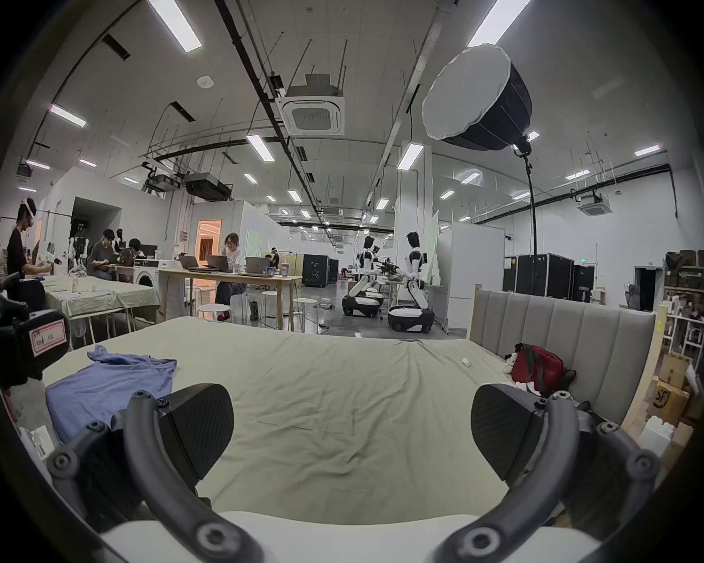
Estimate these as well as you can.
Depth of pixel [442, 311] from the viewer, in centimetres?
About 339.4 centimetres.
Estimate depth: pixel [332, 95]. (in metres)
About 2.289 metres.
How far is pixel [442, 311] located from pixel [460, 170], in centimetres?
About 599.8 centimetres.
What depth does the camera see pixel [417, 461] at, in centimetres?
About 34.7 centimetres.
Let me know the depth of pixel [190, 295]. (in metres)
About 2.533 metres.
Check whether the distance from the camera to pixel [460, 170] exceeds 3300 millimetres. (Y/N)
Y.
